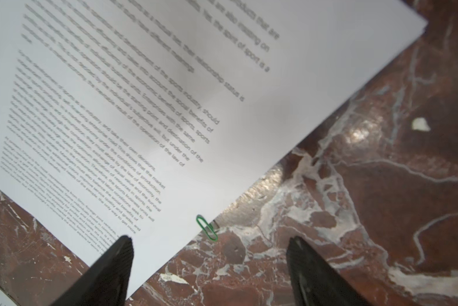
tcp to the green paperclip located at 210,232 along the approach axis, how far
1. 3.9 cm
2. 2.6 cm
1. 3.9 cm
